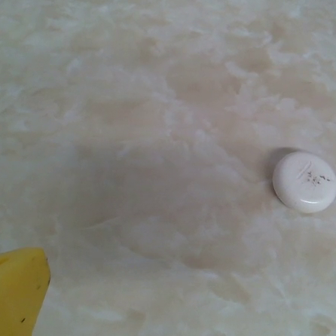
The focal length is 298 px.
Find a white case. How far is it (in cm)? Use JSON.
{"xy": [305, 181], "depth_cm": 22.2}
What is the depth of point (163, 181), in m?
0.235
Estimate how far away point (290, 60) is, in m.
0.309
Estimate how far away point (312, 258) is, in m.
0.217
